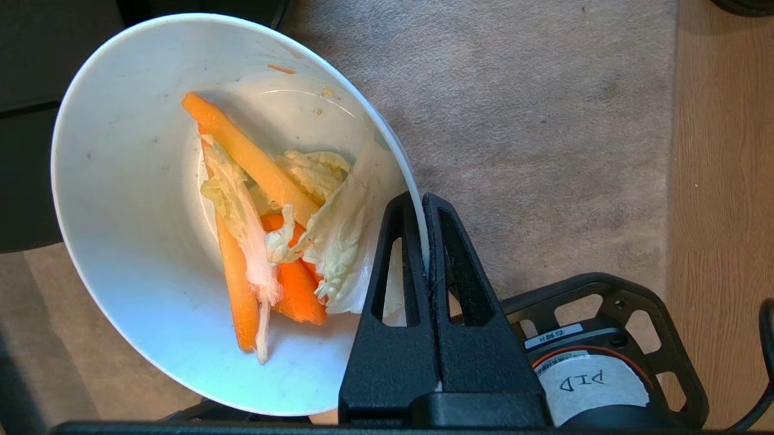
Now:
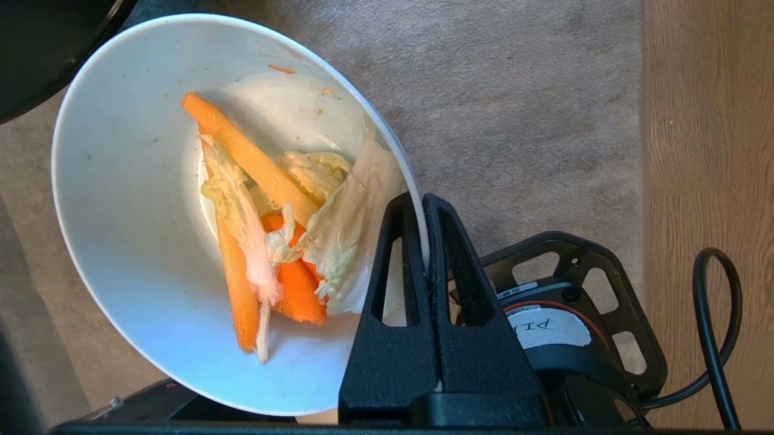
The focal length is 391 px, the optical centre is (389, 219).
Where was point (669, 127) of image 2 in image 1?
[694, 190]
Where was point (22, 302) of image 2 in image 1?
[40, 343]
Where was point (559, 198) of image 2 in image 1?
[585, 253]
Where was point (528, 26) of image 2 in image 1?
[562, 92]
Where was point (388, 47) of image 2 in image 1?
[422, 108]
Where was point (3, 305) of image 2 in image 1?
[20, 346]
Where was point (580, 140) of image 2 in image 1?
[608, 200]
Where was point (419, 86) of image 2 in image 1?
[453, 146]
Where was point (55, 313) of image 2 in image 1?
[76, 355]
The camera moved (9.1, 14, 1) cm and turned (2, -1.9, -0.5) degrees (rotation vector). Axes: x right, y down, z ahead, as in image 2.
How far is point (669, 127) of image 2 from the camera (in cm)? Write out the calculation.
Match in image 1: (694, 190)
Lens distortion: small
Corrected for the turn = (694, 190) rotated by (-2, 1.9, 0.5) degrees = (715, 206)
Disparity in y = 206 − 127 = 79 px
Pixels from centre = 206 − 219 = -13 px
Depth = (focal length × move down − pixels from centre × move ahead) ÷ disparity = (391 × 14 − (-13) × 1) ÷ 79 = (5474 − (-13)) ÷ 79 = 5487 ÷ 79 = 69.5 cm
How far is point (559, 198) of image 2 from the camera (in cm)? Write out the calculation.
Match in image 1: (585, 253)
Lens distortion: small
Corrected for the turn = (585, 253) rotated by (-2, 1.9, 0.5) degrees = (602, 269)
Disparity in y = 269 − 198 = 71 px
Pixels from centre = 269 − 219 = 50 px
Depth = (focal length × move down − pixels from centre × move ahead) ÷ disparity = (391 × 14 − 50 × 1) ÷ 71 = (5474 − 50) ÷ 71 = 5424 ÷ 71 = 76.4 cm
